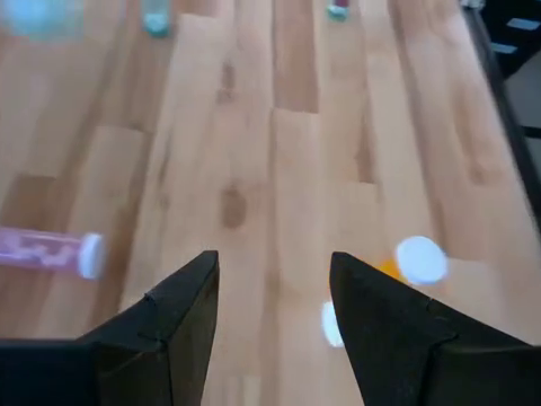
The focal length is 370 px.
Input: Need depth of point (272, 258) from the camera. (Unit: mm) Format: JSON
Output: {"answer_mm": 254}
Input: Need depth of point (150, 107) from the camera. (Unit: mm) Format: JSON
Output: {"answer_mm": 289}
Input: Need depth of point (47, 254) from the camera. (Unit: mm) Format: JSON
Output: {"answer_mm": 217}
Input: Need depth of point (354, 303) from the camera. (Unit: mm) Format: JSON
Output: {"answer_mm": 89}
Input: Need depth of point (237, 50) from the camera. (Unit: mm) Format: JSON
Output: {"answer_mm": 338}
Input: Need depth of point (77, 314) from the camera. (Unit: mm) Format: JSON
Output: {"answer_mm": 212}
